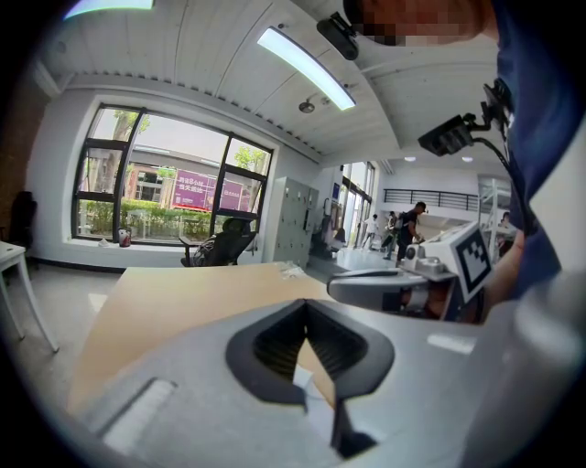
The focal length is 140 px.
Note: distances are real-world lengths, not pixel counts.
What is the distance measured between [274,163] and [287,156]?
12.71 inches

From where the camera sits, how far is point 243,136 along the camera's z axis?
225.3cm

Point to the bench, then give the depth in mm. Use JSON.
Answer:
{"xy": [183, 292], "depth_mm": 419}

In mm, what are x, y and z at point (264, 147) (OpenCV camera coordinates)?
(-719, -1753, 2599)

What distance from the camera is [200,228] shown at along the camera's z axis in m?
2.17

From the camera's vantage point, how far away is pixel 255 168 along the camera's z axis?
262.5 centimetres

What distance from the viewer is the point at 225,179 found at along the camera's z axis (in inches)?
90.14

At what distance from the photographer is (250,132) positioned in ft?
6.84

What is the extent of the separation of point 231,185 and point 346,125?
7.651 feet

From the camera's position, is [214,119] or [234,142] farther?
[234,142]

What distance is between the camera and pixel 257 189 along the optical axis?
2.75 meters

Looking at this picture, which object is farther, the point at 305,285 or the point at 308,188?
the point at 308,188

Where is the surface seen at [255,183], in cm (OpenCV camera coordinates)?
(-89.3, -97.8, 268.6)

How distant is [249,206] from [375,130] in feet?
9.05

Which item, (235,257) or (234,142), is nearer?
(235,257)

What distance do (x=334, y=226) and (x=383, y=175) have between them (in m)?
4.02

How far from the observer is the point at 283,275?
2.631 ft

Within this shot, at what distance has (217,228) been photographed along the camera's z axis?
7.762 feet
